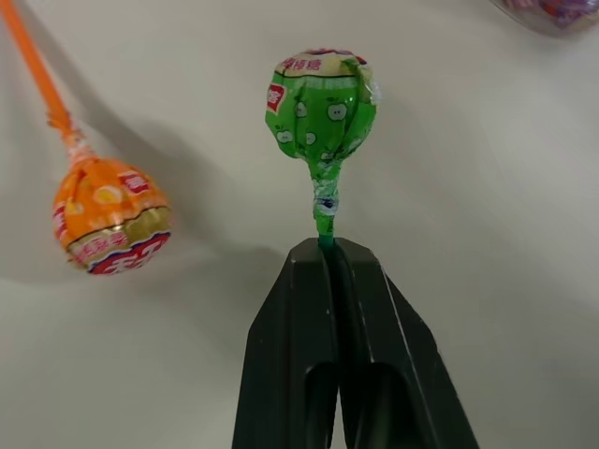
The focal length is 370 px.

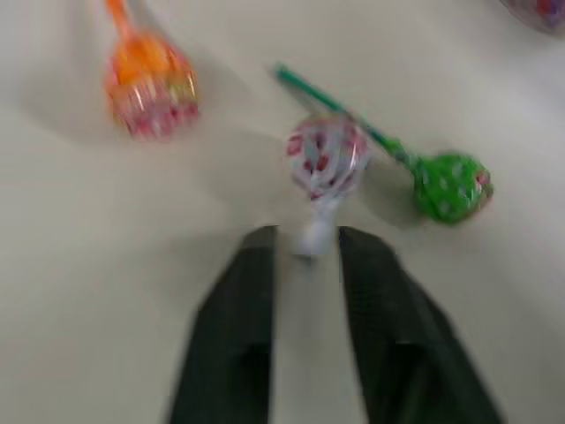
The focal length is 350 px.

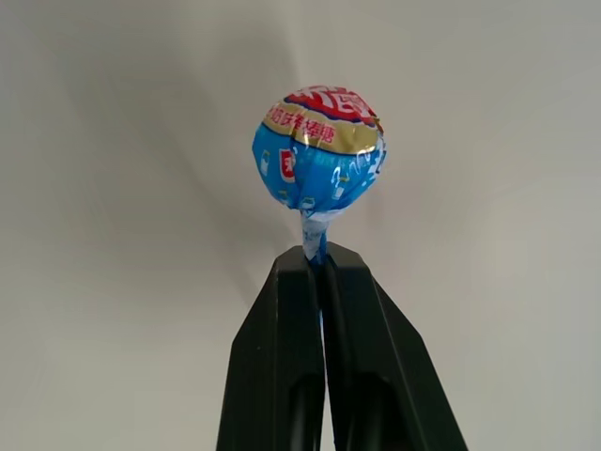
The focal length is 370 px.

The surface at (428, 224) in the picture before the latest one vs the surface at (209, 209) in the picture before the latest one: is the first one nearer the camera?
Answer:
no
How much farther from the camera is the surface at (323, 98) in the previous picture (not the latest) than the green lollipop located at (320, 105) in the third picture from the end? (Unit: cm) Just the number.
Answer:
4.2
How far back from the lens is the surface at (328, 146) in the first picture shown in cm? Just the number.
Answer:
8.7
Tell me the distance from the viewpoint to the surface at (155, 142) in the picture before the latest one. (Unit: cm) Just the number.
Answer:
10.6
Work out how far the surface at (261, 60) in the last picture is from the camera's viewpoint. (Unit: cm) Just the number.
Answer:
9.9
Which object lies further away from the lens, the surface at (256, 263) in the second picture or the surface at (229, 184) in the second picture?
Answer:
surface at (229, 184) in the second picture
